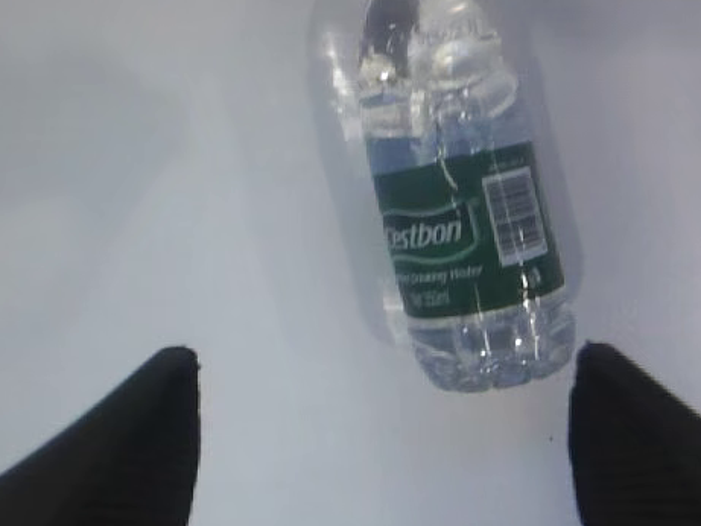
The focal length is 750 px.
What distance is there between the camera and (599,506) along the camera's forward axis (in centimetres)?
10.9

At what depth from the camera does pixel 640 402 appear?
98 mm

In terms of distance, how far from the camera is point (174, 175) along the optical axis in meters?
0.31

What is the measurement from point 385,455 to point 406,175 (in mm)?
129

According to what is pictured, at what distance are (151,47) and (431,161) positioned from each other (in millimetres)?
130

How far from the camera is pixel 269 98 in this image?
0.31 metres

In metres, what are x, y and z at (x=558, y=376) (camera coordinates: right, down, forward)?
(0.088, 0.048, 0.321)

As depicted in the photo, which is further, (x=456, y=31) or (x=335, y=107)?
(x=335, y=107)

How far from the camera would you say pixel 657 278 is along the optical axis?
313 millimetres

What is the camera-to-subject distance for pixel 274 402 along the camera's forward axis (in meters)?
0.33

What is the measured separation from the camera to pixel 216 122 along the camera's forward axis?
0.31 meters

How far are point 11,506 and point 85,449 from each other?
1.2 centimetres

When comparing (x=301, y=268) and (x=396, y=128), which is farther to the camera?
(x=301, y=268)

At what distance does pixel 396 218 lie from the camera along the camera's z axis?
272mm

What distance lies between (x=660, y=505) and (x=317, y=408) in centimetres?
24.3

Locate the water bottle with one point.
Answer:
[455, 181]

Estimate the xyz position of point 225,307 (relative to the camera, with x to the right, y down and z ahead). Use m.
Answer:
(-0.052, 0.019, 0.320)

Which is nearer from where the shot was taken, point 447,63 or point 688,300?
point 447,63
